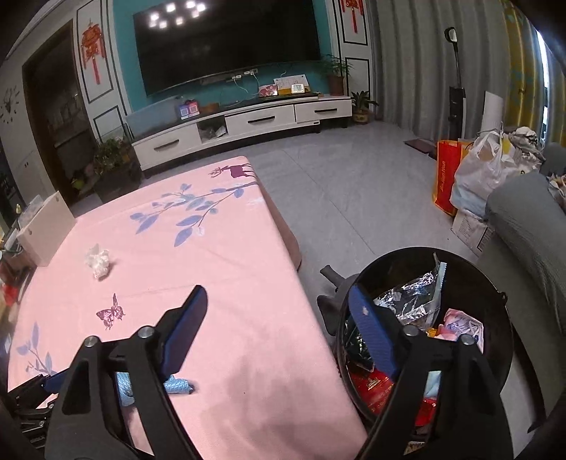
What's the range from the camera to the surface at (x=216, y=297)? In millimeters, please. 226 mm.
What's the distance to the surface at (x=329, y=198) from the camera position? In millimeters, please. 1061 mm.
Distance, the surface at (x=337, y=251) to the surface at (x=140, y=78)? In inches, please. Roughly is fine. 84 in.
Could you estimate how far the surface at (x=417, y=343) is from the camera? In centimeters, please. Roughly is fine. 6 cm.
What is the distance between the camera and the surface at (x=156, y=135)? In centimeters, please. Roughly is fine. 145 cm.
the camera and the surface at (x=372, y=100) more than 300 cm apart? No.
